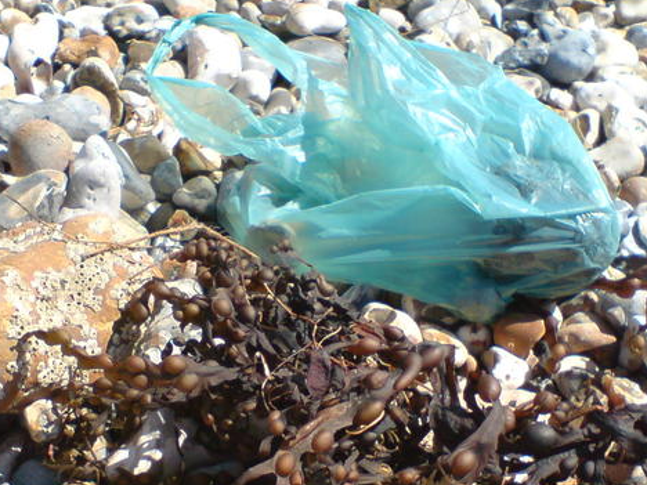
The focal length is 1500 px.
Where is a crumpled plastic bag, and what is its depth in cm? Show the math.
Pixel: (404, 172)
Edge pixels: (151, 80), (615, 246)
Apparent span = √((615 − 151)² + (246 − 80)²) = 493 px
True span ≈ 27.7 cm
Distance from the camera = focal length × true span ÷ apparent span = 1500 × 27.7 ÷ 493 = 84.3 cm
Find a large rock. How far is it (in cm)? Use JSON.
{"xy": [14, 311], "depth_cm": 74.6}
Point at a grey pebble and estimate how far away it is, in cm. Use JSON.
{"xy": [51, 111], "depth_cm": 97.4}
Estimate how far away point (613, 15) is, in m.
1.185
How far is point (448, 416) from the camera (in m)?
0.676
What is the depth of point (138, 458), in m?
0.744
